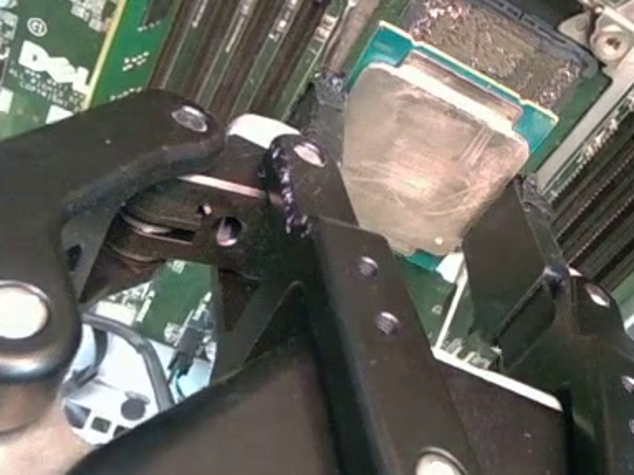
Measure pixel (568,10) to the cpu at (431,158), straight line. (Unit: millimetres) -> 59 mm
Estimate how far from the lens the cpu at (431,158) is. (Unit: millimetres) -> 142 mm
With pixel (317,447) as zero, what's the depth of pixel (568,10), in millimetres? -> 93 mm
Which one is closer to the lens, pixel (72,350) or pixel (614,235), in this image? -> pixel (72,350)
Pixel (323,282) is less than 30 mm from camera, true? Answer yes or no. -> no
Pixel (124,101) or pixel (593,474): which one is farther away from the camera? -> pixel (124,101)
Distance from pixel (317,447) to pixel (72,350), in millimetres? -> 25 mm
